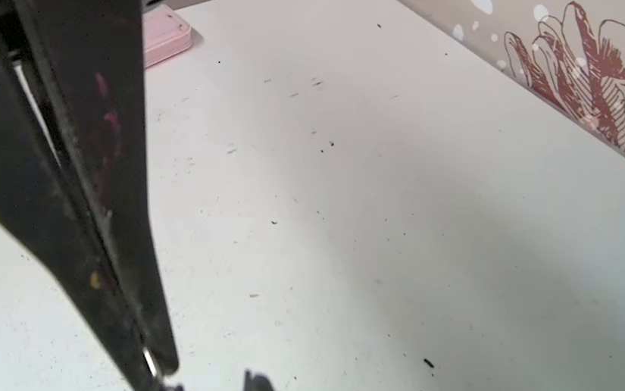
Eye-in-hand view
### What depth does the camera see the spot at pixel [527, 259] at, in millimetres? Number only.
512

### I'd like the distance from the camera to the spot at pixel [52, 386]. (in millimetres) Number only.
374

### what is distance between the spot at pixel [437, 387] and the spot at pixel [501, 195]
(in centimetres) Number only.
20.7

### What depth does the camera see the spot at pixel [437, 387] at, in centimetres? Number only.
42.6

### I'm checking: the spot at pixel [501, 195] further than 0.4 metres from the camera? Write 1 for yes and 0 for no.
1

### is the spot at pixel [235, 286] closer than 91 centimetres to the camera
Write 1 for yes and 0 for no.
1

